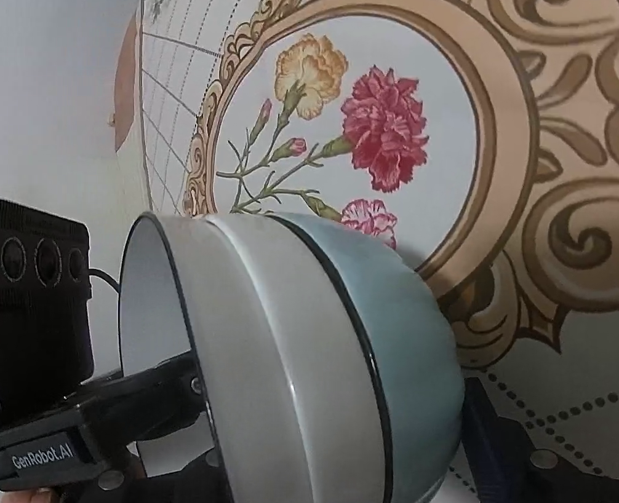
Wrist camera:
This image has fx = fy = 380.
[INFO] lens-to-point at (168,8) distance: 0.353 m.
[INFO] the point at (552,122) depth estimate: 0.082 m.
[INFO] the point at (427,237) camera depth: 0.128 m.
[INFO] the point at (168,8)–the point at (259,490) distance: 0.467 m.
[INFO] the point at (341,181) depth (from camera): 0.160 m.
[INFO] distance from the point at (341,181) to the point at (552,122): 0.093 m.
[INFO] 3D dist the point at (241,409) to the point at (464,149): 0.096 m.
